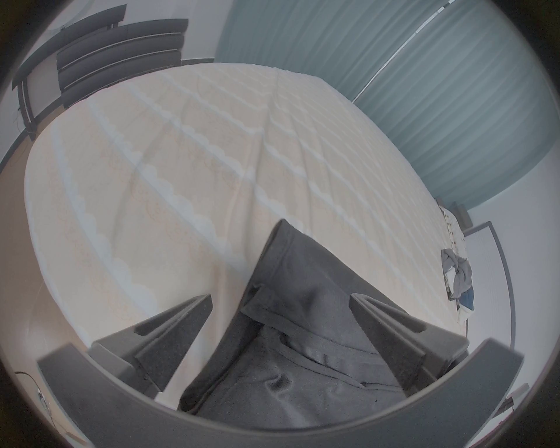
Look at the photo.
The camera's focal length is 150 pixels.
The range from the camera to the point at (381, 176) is 379 mm.
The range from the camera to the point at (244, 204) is 153 mm.
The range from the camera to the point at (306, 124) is 298 mm.
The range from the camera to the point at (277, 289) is 130 mm.
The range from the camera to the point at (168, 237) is 110 mm.
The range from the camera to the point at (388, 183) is 389 mm.
